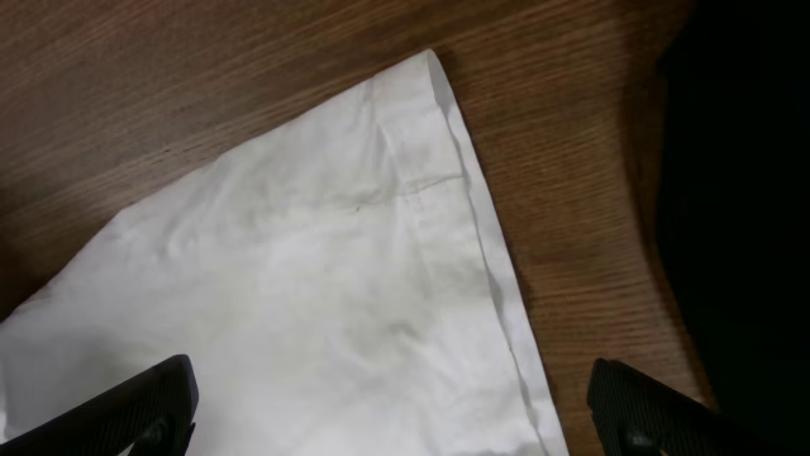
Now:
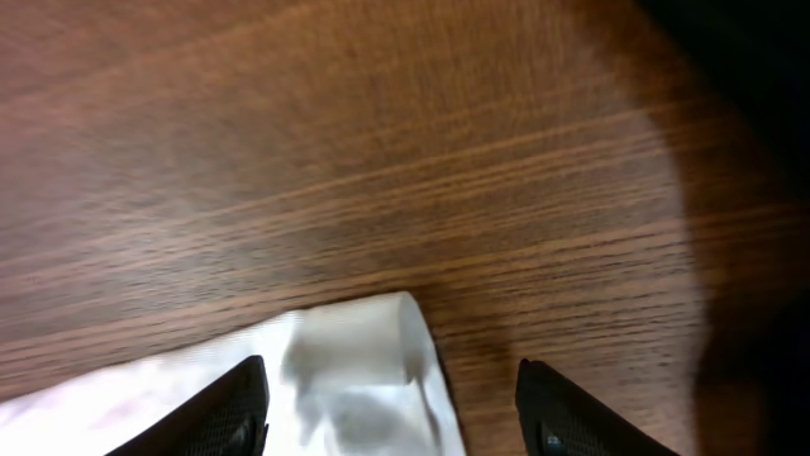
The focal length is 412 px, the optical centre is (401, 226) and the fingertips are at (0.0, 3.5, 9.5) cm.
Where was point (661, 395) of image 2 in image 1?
[600, 106]
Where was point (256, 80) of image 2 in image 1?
out of view
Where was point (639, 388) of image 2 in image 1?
[585, 102]
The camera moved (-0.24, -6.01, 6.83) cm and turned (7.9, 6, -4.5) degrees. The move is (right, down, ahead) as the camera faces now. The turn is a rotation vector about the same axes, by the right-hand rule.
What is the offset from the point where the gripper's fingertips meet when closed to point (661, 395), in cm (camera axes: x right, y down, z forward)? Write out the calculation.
Same point in image 1: (600, 106)
Lens distortion: small
Corrected for the turn = (600, 106) rotated by (-7.9, -6, 4.5) degrees = (551, 182)
Disparity in y = 182 - 395 = -213 px
Pixels from centre = 182 - 226 = -44 px
Depth = (focal length × move down - pixels from centre × move ahead) / disparity = (412 × (-6.01) - (-44) × 6.83) / (-213) = (-2476.12 - (-300.52)) / (-213) = -2175.6 / (-213) = 10.2 cm
Right of the camera = (x - centre x) × depth / focal length = (661 - 401) × 10.2 / 412 = 6.4 cm
Down from the camera = (y - centre y) × depth / focal length = (395 - 226) × 10.2 / 412 = 4.2 cm
Offset = (right, down, depth) - fingertips = (6.4, 4.2, 10.2) - (0.0, 3.5, 9.5) = (6.4, 0.7, 0.7) cm
Is that point where the fingertips would close? no
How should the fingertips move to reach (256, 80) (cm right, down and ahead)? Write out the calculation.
Same point in image 1: out of view, so can't triangulate
Depth by eye ≈ 10.6 cm
Right of the camera = (x - centre x) × depth / focal length = (256 - 401) × 10.6 / 412 = -3.7 cm
Down from the camera = (y - centre y) × depth / focal length = (80 - 226) × 10.6 / 412 = -3.8 cm
Offset = (right, down, depth) - fingertips = (-3.7, -3.8, 10.6) - (0.0, 3.5, 9.5) = (-3.7, -7.3, 1.1) cm
Is that point where the fingertips would close? no
